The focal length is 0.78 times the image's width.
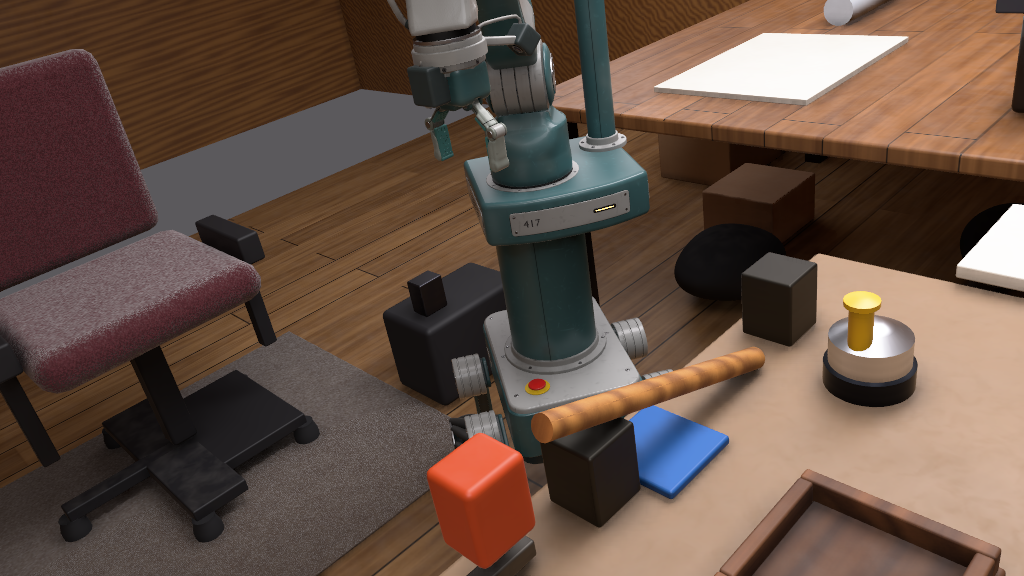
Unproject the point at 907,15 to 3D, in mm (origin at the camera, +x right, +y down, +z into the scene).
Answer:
(1163, -801, 2372)

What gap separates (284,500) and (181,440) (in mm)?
359

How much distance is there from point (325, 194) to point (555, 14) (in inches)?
61.18

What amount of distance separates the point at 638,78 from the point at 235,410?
146.9 cm

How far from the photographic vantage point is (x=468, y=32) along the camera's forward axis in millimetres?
721

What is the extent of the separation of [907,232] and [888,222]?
0.097 m

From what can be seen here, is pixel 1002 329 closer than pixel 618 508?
No

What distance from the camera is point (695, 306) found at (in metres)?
2.554

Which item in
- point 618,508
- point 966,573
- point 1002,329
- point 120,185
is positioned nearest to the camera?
point 966,573

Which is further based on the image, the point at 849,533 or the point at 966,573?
the point at 849,533

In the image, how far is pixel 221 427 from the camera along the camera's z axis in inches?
87.66

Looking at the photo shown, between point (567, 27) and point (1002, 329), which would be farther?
point (567, 27)

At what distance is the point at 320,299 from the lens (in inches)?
118.99

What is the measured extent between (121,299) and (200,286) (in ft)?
0.604

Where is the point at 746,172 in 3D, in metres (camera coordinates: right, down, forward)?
(0.864, -0.425, 2.971)

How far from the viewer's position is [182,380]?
2662 millimetres

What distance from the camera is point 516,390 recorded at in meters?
1.517

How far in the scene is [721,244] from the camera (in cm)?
243.3

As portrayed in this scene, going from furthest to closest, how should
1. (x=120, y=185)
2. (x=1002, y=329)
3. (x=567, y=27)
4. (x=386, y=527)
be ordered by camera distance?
(x=567, y=27) → (x=120, y=185) → (x=386, y=527) → (x=1002, y=329)

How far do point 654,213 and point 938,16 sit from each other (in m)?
1.217

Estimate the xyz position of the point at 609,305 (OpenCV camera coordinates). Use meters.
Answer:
(0.320, 0.057, 2.645)

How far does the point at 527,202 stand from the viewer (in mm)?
1334

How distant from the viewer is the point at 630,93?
212.6cm
